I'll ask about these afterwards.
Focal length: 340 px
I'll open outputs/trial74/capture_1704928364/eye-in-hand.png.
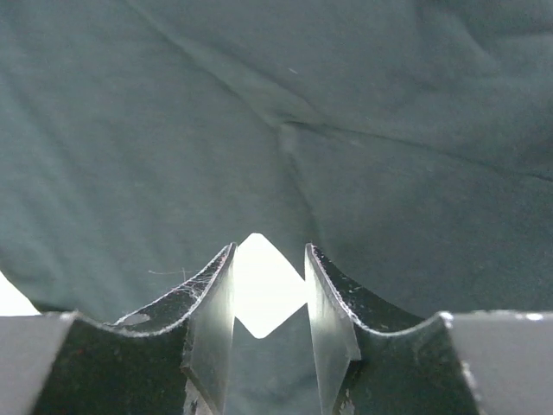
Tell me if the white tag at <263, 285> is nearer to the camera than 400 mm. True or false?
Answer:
true
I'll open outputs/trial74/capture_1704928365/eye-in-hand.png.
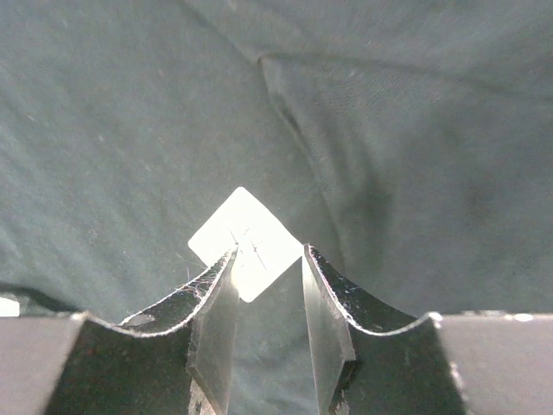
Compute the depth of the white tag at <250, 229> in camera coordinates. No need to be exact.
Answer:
Depth: 191 mm.
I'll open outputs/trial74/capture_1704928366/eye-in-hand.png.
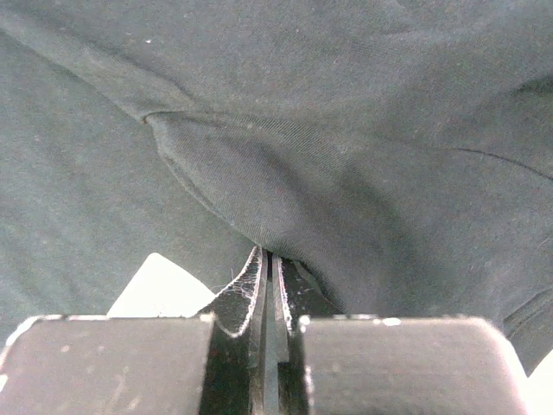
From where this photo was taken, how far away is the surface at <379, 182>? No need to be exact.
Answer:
I'd say 138 mm.
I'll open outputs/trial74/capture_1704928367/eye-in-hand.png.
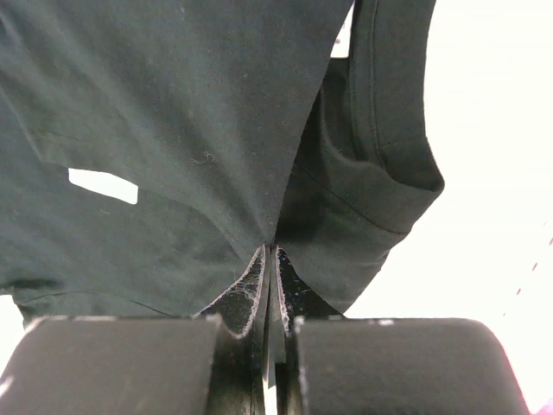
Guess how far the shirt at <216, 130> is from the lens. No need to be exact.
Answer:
About 161 mm from the camera.
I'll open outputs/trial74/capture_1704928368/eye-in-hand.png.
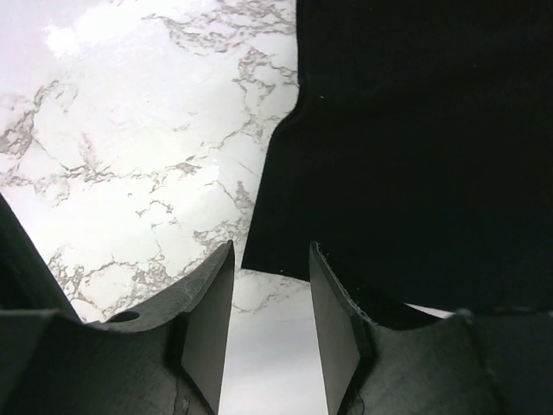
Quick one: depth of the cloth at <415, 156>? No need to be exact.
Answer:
About 161 mm.
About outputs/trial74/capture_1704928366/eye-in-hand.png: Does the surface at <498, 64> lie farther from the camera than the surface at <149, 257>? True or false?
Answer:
false
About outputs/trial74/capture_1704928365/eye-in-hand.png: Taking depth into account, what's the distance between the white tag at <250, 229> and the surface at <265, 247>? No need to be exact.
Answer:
It's about 13 mm.
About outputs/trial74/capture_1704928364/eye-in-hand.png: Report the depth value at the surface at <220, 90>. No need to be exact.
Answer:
The camera is 191 mm from the surface at <220, 90>.
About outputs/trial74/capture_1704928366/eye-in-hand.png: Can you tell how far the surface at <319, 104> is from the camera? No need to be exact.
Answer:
The depth is 126 mm.
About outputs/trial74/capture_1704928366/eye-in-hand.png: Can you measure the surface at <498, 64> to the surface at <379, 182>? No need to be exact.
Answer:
58 mm or so.
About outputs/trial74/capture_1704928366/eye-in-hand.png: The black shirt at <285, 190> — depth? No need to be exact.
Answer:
Close to 139 mm.
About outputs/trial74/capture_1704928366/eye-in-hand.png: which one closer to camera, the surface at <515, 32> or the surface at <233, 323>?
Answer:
It looks like the surface at <233, 323> is nearer.
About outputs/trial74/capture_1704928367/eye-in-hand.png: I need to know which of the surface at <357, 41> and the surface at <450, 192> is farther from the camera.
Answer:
I'd go with the surface at <450, 192>.
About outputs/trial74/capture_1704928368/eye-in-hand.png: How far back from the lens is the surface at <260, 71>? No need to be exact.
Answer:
Estimated at 149 mm.
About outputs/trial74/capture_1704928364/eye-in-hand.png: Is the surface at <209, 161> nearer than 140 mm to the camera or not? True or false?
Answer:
false
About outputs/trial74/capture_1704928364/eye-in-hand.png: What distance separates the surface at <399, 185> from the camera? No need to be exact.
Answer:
Estimated at 174 mm.
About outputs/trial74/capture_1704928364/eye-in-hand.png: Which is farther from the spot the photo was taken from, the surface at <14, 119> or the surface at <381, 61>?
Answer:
The more distant is the surface at <14, 119>.
